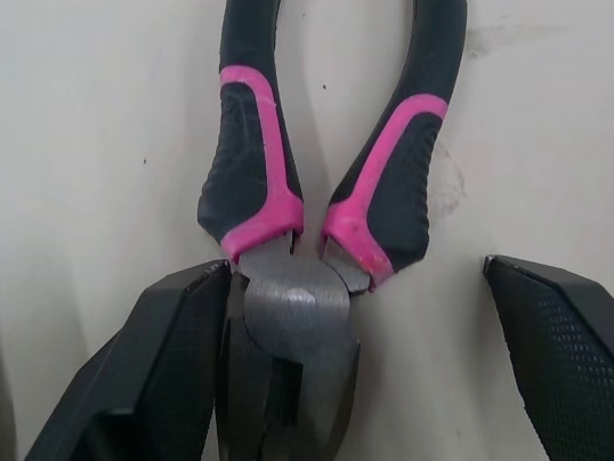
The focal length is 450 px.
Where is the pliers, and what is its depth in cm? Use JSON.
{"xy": [291, 347], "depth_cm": 8.3}
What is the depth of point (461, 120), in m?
0.12
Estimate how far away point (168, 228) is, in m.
0.11
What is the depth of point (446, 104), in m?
0.10
